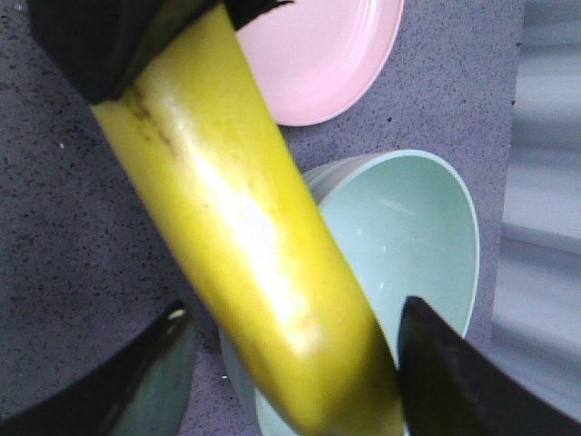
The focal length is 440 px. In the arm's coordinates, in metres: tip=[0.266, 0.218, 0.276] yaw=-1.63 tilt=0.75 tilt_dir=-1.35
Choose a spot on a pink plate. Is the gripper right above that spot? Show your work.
Pink plate: at (318, 54)
Spot straight below the gripper: (296, 329)
Gap right in the picture ≈ 0.154 m
Gap up in the picture ≈ 0.103 m
Picture right, in the arm's axes = (cos(yaw), sin(yaw)) = (cos(-1.63), sin(-1.63)) = (-0.059, -0.998)
Picture up, in the arm's axes = (-sin(yaw), cos(yaw)) = (0.998, -0.059)
Move = gap right · picture right + gap up · picture up = 0.154 · (-0.059, -0.998) + 0.103 · (0.998, -0.059) = (0.094, -0.160) m
Target = tip + move = (0.266, 0.218) + (0.094, -0.160) = (0.360, 0.058) m
Length of the move = √(0.094² + (-0.160)²) = 0.186 m
Lined up (within 0.02 m)? 0.186 ≥ 0.02, so no
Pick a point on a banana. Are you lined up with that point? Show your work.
Banana: at (192, 133)
Spot straight below the gripper: (296, 329)
Gap right in the picture ≈ -0.022 m
Gap up in the picture ≈ 0.052 m
Picture right, in the arm's axes = (cos(yaw), sin(yaw)) = (cos(-1.63), sin(-1.63)) = (-0.059, -0.998)
Picture up, in the arm's axes = (-sin(yaw), cos(yaw)) = (0.998, -0.059)
Move = gap right · picture right + gap up · picture up = -0.022 · (-0.059, -0.998) + 0.052 · (0.998, -0.059) = (0.053, 0.019) m
Target = tip + move = (0.266, 0.218) + (0.053, 0.019) = (0.319, 0.237) m
Length of the move = √(0.053² + 0.019²) = 0.056 m
Lined up (within 0.02 m)? 0.056 ≥ 0.02, so no
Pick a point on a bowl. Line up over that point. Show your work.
Bowl: at (398, 211)
Spot straight below the gripper: (296, 329)
Gap right in the picture ≈ 0.204 m
Gap up in the picture ≈ -0.009 m, after correcting for the viewing angle (in raw pixels, the point is above the landing spot)
Picture right, in the arm's axes = (cos(yaw), sin(yaw)) = (cos(-1.63), sin(-1.63)) = (-0.059, -0.998)
Picture up, in the arm's axes = (-sin(yaw), cos(yaw)) = (0.998, -0.059)
Move = gap right · picture right + gap up · picture up = 0.204 · (-0.059, -0.998) + (-0.009) · (0.998, -0.059) = (-0.021, -0.203) m
Target = tip + move = (0.266, 0.218) + (-0.021, -0.203) = (0.245, 0.015) m
Length of the move = √((-0.021)² + (-0.203)²) = 0.204 m
Lined up already (within 0.02 m)? 0.204 ≥ 0.02, so no
